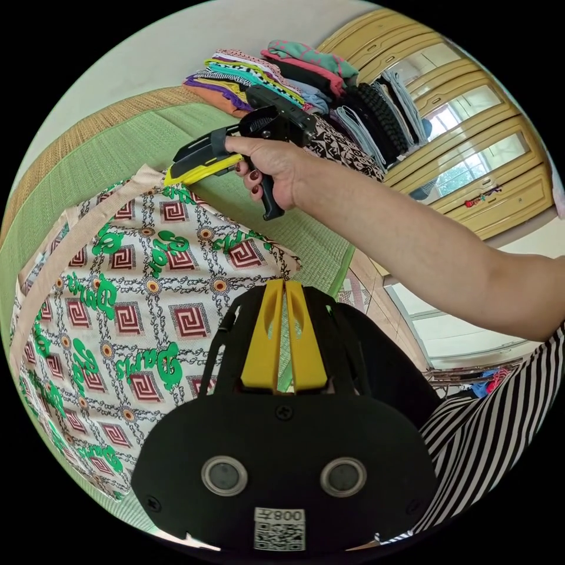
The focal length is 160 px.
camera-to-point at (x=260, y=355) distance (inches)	3
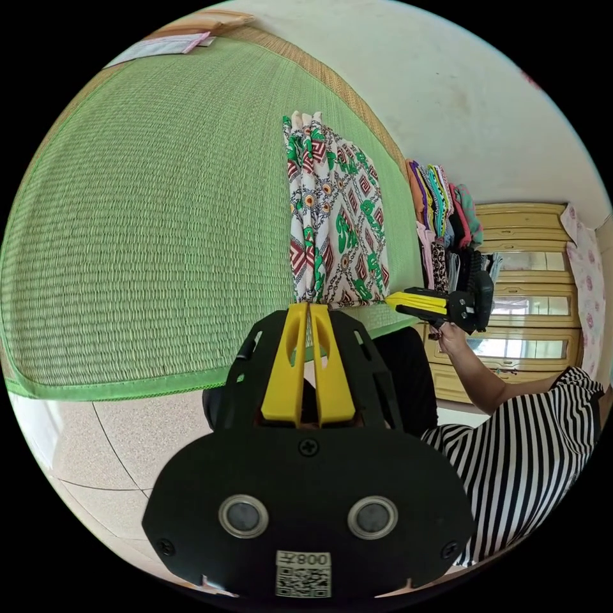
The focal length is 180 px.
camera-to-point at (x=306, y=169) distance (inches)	9
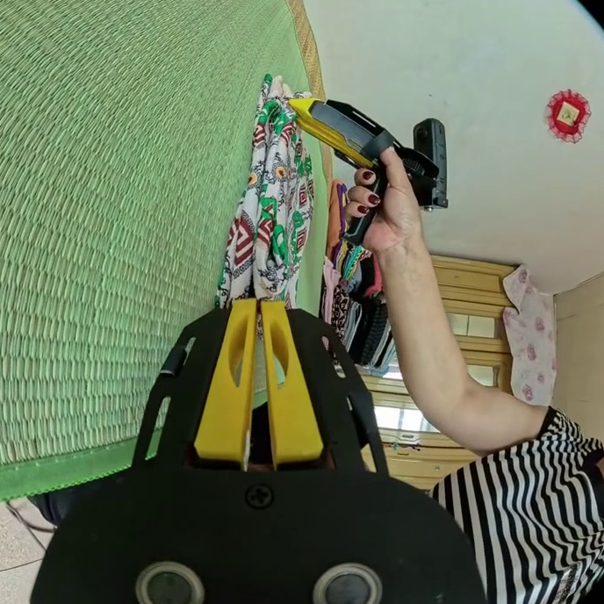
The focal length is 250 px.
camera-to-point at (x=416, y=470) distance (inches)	63
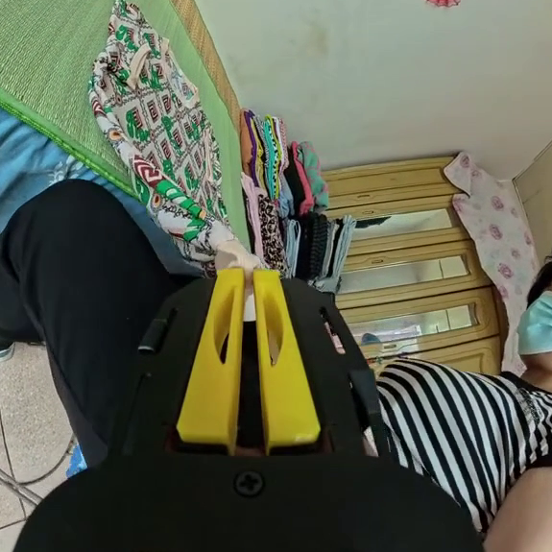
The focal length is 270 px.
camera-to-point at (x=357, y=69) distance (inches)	46
